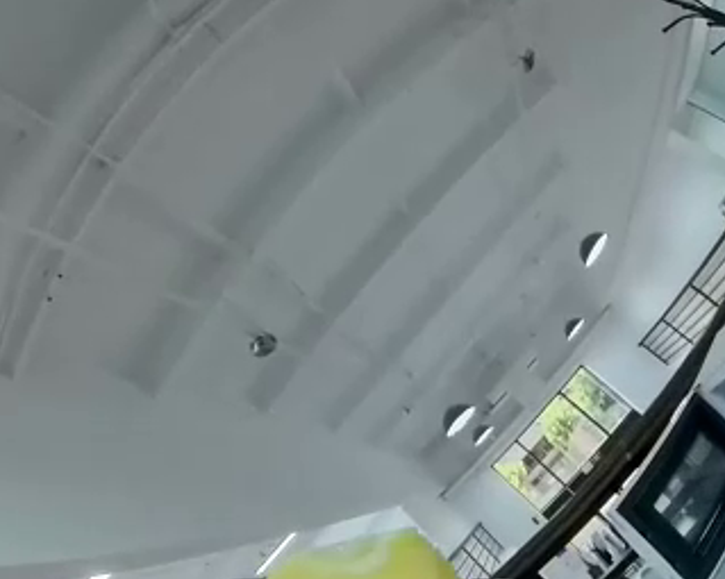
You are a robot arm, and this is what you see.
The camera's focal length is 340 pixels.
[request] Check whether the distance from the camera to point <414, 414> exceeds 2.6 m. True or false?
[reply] True.
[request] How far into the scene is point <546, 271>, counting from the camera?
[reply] 5.93 m.
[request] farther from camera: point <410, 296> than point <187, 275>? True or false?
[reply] True.
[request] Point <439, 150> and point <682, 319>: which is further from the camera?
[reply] Point <682, 319>.
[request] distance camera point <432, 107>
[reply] 3.24 m.
